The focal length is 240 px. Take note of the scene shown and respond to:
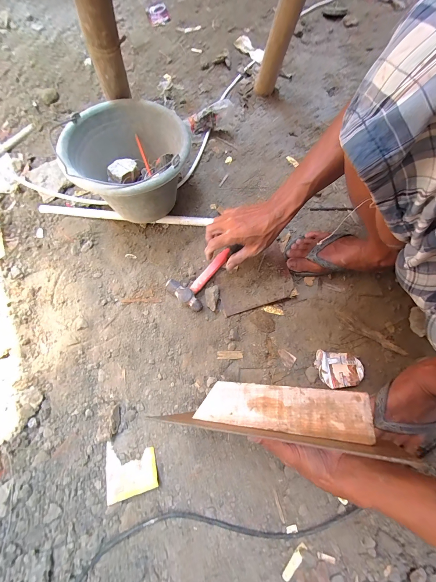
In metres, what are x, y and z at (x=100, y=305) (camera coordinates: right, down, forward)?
(-0.276, 0.035, 0.567)

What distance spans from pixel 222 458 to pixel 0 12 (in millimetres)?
1411

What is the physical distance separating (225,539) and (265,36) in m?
1.353

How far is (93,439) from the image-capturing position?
46.8 centimetres

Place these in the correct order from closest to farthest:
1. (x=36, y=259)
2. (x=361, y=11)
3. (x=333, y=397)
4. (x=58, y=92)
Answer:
1. (x=333, y=397)
2. (x=36, y=259)
3. (x=58, y=92)
4. (x=361, y=11)

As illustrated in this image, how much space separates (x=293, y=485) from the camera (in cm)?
45.2

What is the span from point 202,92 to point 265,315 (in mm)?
713

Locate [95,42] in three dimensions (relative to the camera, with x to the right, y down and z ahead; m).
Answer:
(-0.208, -0.422, 0.410)

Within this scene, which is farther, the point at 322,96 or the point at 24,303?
the point at 322,96

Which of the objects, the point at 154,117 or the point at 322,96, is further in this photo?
the point at 322,96

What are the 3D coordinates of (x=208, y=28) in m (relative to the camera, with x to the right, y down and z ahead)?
(-0.031, -0.890, 0.817)

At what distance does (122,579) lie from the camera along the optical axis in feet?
1.292

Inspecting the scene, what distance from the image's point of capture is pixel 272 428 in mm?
309

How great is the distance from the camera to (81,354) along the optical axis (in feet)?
1.736

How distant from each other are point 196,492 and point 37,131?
3.216ft

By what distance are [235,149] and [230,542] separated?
0.880 metres

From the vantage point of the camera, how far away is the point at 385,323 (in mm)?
543

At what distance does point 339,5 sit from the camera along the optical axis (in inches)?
32.59

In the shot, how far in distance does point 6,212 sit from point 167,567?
85.4 cm

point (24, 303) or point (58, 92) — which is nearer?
point (24, 303)

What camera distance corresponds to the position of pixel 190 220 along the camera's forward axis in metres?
0.609

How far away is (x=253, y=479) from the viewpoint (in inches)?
17.98

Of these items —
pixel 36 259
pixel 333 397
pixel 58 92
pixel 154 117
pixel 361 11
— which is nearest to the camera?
pixel 333 397
